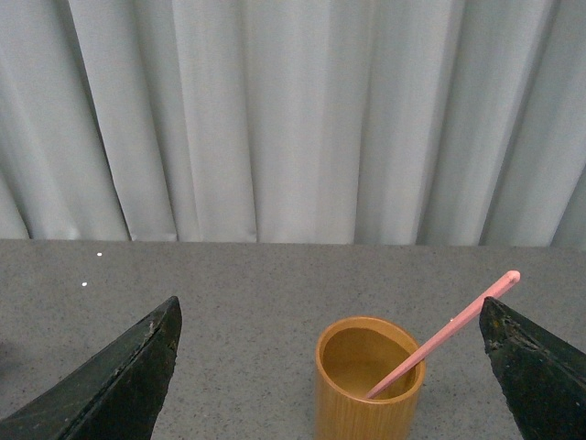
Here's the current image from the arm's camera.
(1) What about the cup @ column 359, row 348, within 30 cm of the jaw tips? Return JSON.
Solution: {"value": true}
